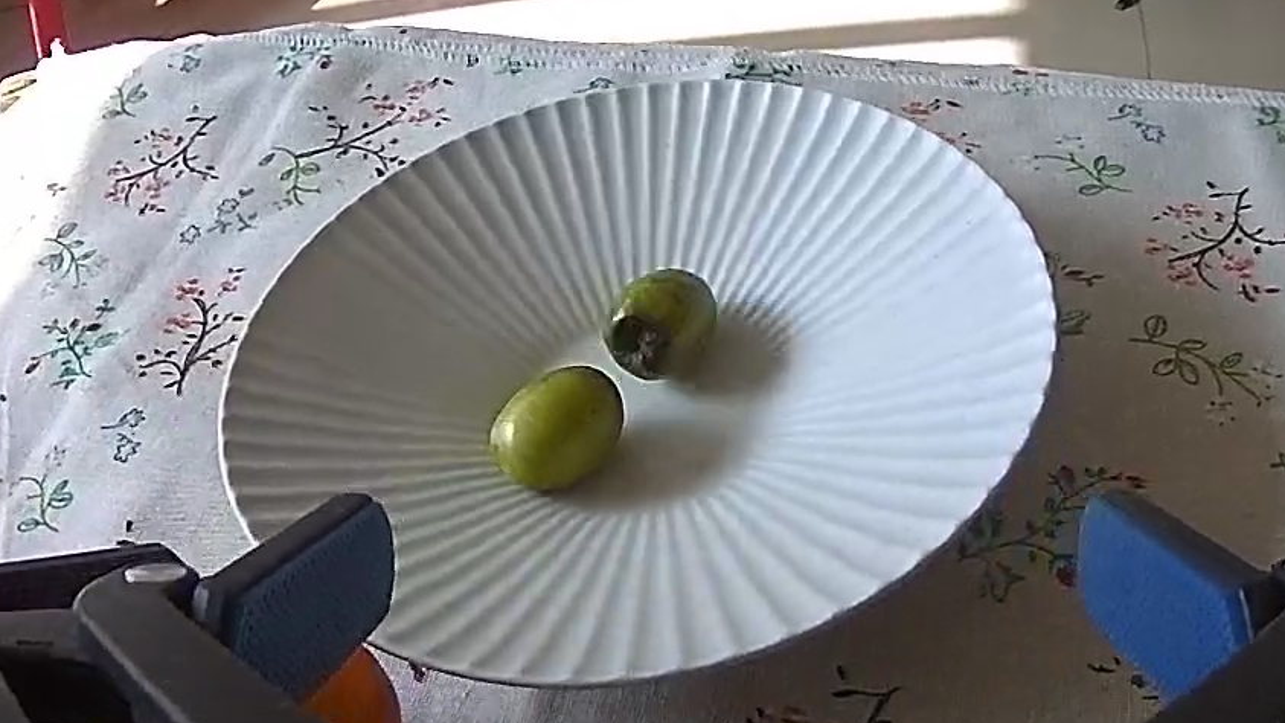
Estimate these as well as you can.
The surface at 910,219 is 3.3 cm above the work surface.
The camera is 22.8 cm above the work surface.
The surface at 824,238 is 2.4 cm above the work surface.
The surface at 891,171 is 3.7 cm above the work surface.
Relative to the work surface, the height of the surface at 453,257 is 2.2 cm.
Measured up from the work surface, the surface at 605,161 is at 2.8 cm.
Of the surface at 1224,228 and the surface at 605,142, the surface at 605,142 is higher.
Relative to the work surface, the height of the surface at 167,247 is 0.0 cm.
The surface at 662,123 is 3.4 cm above the work surface.
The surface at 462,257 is 2.2 cm above the work surface.
